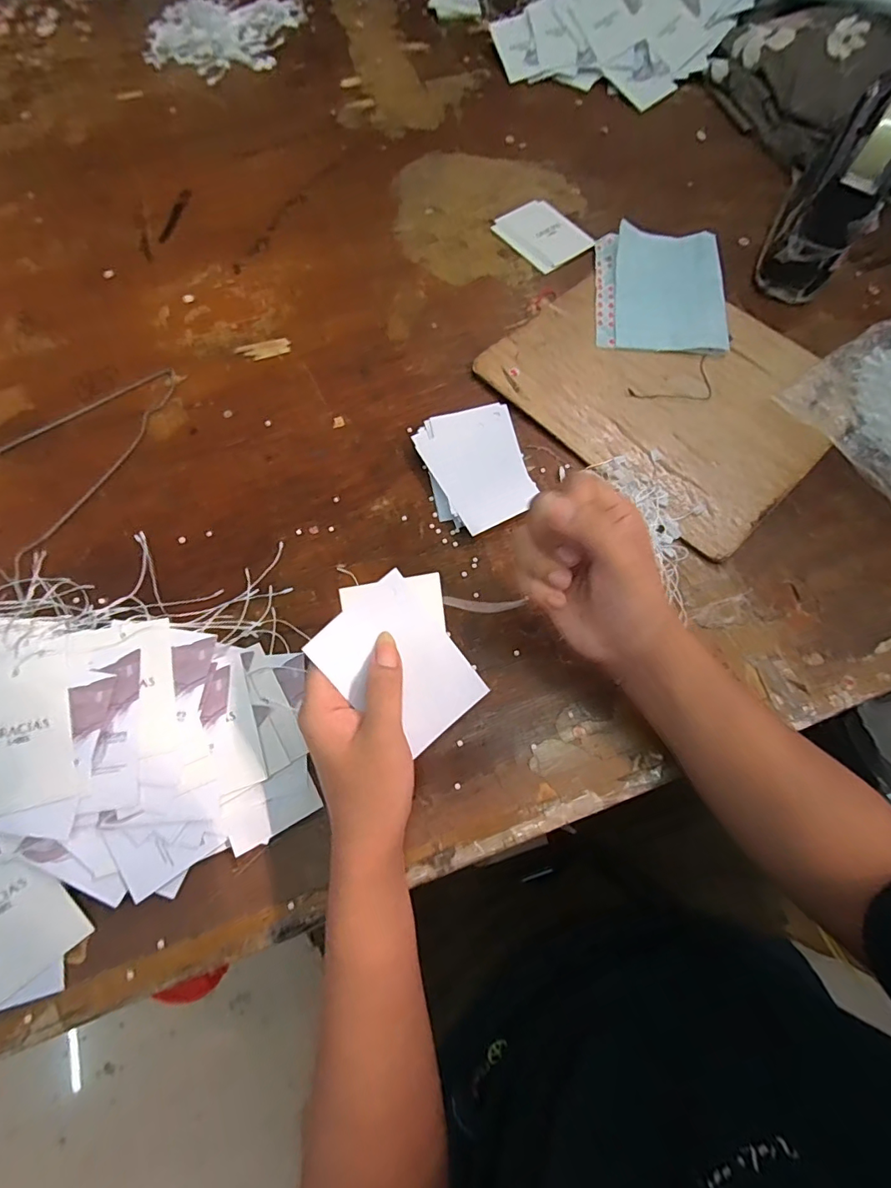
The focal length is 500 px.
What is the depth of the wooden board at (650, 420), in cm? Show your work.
Opposite edges: (544, 303), (789, 493)
Real size: about 28.8 cm
Size in the image = sqrt((789 - 544)^2 + (493 - 303)^2) = 310 px
Depth = focal length * real size / size in the image = 500 * 28.8 / 310 = 46.5 cm
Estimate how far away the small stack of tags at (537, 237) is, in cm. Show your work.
Opposite edges: (491, 227), (594, 244)
Real size: about 11.5 cm
Size in the image = sqrt((594 - 491)^2 + (244 - 227)^2) = 104 px
Depth = focal length * real size / size in the image = 500 * 11.5 / 104 = 55.3 cm
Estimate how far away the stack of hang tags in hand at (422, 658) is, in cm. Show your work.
Opposite edges: (342, 589), (460, 719)
Real size: about 10.4 cm
Size in the image = sqrt((460 - 342)^2 + (719 - 589)^2) = 176 px
Depth = focal length * real size / size in the image = 500 * 10.4 / 176 = 29.5 cm
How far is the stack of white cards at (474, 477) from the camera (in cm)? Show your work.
Opposite edges: (455, 412), (497, 526)
Real size: about 10.4 cm
Size in the image = sqrt((497 - 455)^2 + (526 - 412)^2) = 121 px
Depth = focal length * real size / size in the image = 500 * 10.4 / 121 = 43.0 cm
